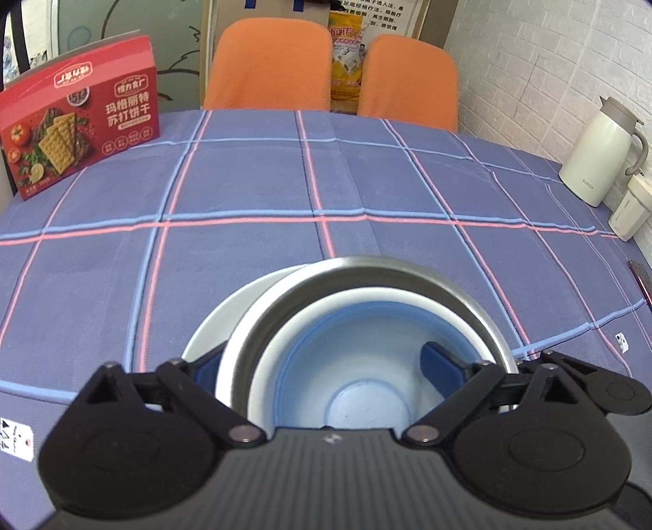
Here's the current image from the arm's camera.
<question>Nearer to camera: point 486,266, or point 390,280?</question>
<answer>Point 390,280</answer>
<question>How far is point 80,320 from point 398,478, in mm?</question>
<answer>235 mm</answer>
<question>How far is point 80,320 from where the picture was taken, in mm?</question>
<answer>165 mm</answer>
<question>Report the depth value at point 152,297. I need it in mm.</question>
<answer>194 mm</answer>
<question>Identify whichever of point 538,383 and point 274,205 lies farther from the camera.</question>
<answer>Point 274,205</answer>
